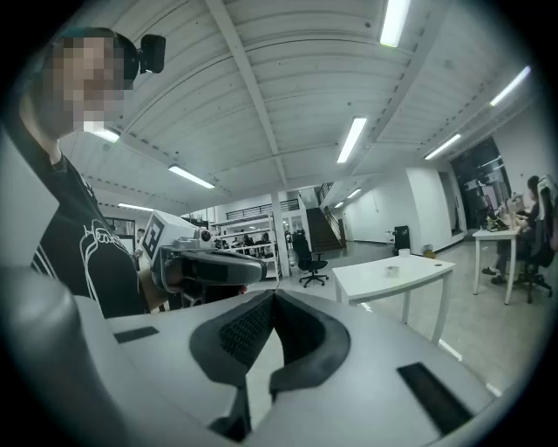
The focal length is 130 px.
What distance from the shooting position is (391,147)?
2185 mm

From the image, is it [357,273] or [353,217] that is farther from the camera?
[353,217]

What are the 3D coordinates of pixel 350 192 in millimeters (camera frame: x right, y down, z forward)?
(2730, -1206, 4550)

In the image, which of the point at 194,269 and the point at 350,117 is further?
the point at 350,117

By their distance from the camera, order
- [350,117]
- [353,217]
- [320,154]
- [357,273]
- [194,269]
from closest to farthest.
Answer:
[194,269] < [357,273] < [350,117] < [320,154] < [353,217]

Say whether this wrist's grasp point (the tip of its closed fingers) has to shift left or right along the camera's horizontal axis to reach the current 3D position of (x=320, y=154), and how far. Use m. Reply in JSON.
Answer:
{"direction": "right", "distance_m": 0.903}

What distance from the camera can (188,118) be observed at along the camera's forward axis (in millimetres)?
1190

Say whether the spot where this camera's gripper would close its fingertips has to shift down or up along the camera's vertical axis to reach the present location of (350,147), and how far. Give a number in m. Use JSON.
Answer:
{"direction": "up", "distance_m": 1.268}

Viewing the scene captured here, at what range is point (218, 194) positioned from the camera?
3.725 m

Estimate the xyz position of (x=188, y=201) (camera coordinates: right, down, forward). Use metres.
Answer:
(-2.934, -0.754, 3.782)

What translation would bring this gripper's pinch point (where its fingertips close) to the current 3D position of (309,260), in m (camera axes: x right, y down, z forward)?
(0.640, 0.695, 2.494)

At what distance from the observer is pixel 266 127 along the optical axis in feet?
4.876

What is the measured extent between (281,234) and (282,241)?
195 mm

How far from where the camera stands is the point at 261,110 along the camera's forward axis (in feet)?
3.954

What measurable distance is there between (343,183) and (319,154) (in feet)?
6.774

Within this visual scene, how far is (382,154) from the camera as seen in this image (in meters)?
2.486

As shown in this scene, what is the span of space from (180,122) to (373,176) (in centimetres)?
507.2

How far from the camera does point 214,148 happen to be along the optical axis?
1.904m

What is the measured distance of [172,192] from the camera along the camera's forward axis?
2.953 m

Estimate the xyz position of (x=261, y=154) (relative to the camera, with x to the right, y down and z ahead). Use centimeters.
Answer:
(-31.3, -133.5, 234.4)

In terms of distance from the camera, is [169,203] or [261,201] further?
[261,201]

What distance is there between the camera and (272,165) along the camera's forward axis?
9.053ft

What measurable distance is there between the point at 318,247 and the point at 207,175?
4776mm

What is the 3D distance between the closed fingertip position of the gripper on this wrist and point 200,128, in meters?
2.178

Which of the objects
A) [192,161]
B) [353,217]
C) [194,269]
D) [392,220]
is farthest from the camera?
[353,217]

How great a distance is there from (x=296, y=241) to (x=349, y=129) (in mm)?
2272

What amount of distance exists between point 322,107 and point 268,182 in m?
2.417
